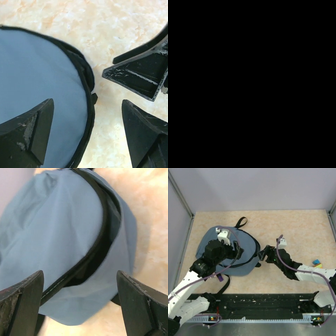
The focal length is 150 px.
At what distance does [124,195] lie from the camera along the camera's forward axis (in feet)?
1.09

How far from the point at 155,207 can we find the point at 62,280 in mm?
214

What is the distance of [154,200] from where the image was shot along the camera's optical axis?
11.20 inches

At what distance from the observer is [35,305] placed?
11.9 cm

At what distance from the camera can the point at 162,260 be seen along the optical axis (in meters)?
0.24

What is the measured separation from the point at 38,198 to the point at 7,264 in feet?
0.49

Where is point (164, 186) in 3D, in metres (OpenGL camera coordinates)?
(0.150, 0.121, -0.279)

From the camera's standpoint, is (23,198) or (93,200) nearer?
(93,200)

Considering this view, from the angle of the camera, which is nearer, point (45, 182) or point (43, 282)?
point (43, 282)

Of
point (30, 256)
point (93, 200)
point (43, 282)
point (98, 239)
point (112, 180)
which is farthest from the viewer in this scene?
point (112, 180)

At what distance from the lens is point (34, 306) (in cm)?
11.8

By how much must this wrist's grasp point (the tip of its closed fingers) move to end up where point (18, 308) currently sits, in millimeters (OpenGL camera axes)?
(-35, -12, 61)

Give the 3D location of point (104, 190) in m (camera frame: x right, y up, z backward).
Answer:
(0.032, 0.099, -0.243)

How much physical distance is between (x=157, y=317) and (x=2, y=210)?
73.4cm

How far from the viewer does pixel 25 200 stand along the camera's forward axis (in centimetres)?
32.6

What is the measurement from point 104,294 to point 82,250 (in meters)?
0.09

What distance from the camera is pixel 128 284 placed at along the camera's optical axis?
113 mm

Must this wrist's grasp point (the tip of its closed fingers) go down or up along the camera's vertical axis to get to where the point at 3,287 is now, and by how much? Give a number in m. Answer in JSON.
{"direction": "down", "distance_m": 0.045}

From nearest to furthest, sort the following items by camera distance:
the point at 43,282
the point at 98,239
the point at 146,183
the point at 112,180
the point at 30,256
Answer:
the point at 43,282
the point at 98,239
the point at 30,256
the point at 146,183
the point at 112,180

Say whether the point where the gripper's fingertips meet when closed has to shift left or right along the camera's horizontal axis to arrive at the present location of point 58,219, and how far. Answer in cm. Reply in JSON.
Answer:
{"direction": "left", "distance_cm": 4.1}

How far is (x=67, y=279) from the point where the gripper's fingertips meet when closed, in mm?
61

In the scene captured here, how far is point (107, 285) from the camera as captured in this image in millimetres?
241

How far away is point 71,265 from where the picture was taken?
0.21m

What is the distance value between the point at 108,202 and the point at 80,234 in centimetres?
6.8

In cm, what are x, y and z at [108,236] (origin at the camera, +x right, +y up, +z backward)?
(3.6, 2.3, -22.6)

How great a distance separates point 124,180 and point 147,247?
17.5 cm
